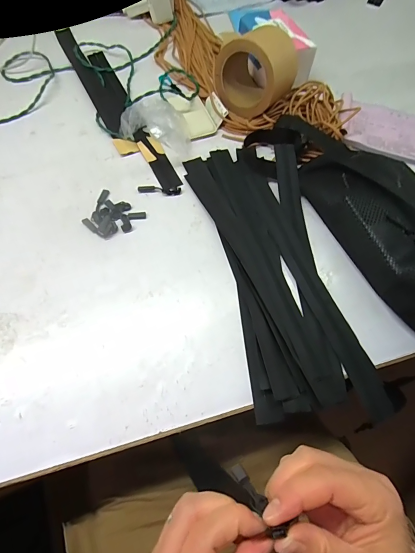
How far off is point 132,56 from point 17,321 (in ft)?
1.663

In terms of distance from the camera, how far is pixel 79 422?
0.327 m

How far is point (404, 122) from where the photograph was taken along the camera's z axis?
0.534 meters

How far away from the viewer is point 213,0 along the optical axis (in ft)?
2.230

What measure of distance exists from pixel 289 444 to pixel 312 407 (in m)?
0.142

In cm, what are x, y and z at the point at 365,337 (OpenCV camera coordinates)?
(18.7, 7.3, 38.2)

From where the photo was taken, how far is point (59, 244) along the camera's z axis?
0.416 metres

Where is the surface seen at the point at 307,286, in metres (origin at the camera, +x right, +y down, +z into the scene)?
(0.125, 0.012, 0.404)

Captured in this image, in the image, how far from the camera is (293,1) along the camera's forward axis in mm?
703

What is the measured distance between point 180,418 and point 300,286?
0.209m

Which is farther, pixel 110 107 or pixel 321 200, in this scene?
pixel 110 107

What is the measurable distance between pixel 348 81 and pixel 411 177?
325mm

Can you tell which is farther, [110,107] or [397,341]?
[110,107]

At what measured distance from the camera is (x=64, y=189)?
455mm

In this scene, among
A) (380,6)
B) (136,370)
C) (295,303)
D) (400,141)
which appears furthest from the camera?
(380,6)

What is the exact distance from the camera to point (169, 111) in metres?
0.476

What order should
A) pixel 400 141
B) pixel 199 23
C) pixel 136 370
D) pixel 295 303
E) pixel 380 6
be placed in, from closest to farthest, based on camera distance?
pixel 136 370
pixel 295 303
pixel 400 141
pixel 199 23
pixel 380 6

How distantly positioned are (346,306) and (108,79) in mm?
534

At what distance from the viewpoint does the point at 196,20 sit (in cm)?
63.7

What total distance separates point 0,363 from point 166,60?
1.862 feet

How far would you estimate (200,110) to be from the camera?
52.7 cm

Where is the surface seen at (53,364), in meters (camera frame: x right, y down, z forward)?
(-0.167, 0.095, 0.348)

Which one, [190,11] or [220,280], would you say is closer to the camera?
[220,280]
